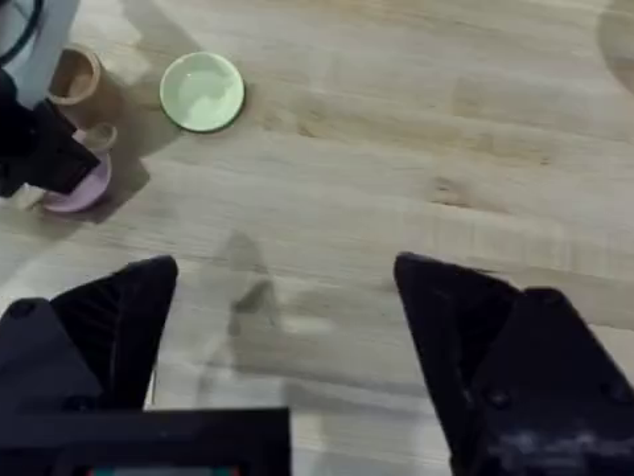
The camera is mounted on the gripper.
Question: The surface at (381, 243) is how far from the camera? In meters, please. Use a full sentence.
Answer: Relative to the camera, the surface at (381, 243) sits at a depth of 0.459 meters.

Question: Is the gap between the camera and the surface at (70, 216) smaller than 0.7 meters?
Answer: yes

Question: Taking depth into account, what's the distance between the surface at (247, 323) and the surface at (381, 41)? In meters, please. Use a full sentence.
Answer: The distance of the surface at (247, 323) from the surface at (381, 41) is about 0.307 meters.

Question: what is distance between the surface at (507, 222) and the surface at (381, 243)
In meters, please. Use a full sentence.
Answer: The surface at (507, 222) and the surface at (381, 243) sit about 0.124 meters from each other.

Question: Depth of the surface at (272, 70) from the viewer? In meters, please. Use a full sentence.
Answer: The camera sees the surface at (272, 70) at a depth of 0.473 meters.

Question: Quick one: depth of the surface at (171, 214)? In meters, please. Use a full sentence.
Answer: From the viewpoint of this photo, the surface at (171, 214) is 0.443 meters away.

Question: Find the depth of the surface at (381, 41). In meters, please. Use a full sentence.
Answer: From the viewpoint of this photo, the surface at (381, 41) is 0.489 meters away.

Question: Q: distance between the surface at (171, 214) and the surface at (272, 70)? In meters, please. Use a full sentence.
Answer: The estimated distance from the surface at (272, 70) to the surface at (171, 214) is 0.173 meters.

